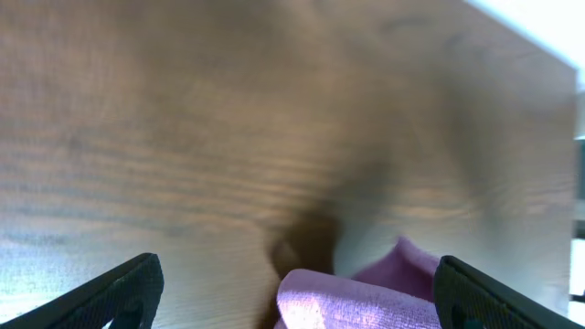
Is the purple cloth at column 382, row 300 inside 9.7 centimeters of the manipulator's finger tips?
no
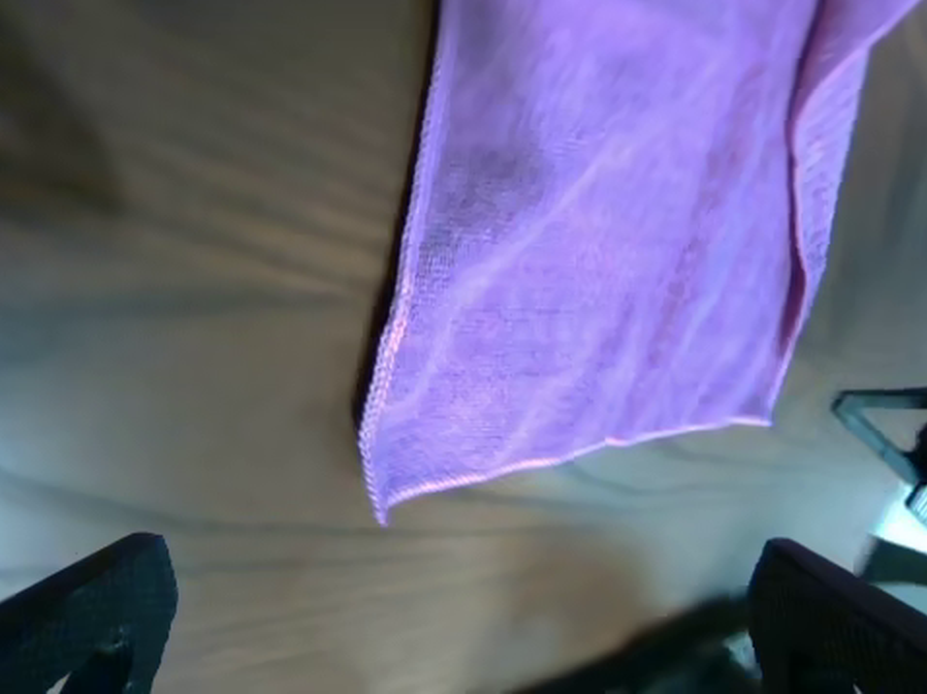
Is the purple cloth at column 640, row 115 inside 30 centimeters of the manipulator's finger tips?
yes
